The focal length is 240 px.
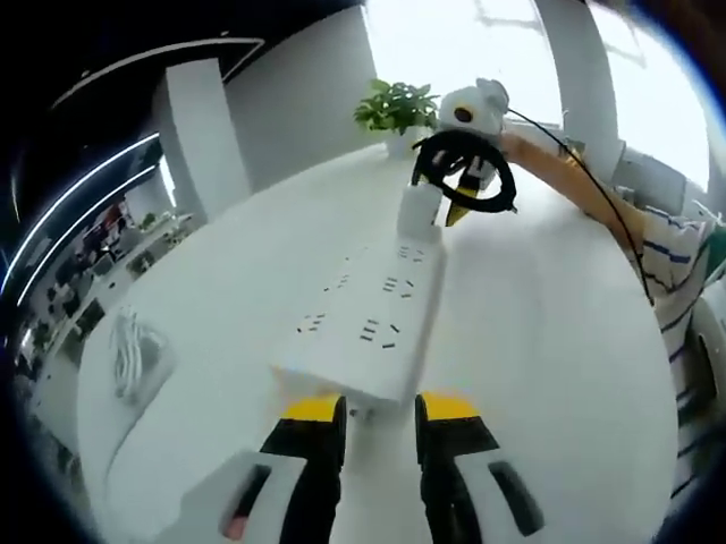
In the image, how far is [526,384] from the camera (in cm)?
12.1

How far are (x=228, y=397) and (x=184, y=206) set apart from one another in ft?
10.358

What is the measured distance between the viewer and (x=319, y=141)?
2.409 meters

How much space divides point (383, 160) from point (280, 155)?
2.589 metres

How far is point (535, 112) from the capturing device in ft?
4.396

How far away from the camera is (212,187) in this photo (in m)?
2.023

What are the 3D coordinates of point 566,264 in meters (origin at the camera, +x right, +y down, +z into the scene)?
(0.206, -0.024, 0.197)

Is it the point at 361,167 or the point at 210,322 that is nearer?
the point at 210,322

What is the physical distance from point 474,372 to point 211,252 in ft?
1.795

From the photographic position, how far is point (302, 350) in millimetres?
143

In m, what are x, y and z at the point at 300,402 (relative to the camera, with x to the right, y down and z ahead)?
(-0.035, 0.054, 0.099)

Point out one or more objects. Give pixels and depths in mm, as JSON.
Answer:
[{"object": "power strip", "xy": [369, 320], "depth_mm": 157}, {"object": "small potted plant", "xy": [397, 112], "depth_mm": 745}, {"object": "white desk", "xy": [545, 341], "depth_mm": 140}, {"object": "white charger", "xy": [416, 211], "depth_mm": 220}]

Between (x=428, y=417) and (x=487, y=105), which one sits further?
(x=487, y=105)

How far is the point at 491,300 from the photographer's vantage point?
7.28 inches

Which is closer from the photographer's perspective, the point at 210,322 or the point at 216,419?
the point at 216,419

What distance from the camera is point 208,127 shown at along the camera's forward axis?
1.708 meters

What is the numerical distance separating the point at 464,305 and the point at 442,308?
0.019 m

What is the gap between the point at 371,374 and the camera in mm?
126
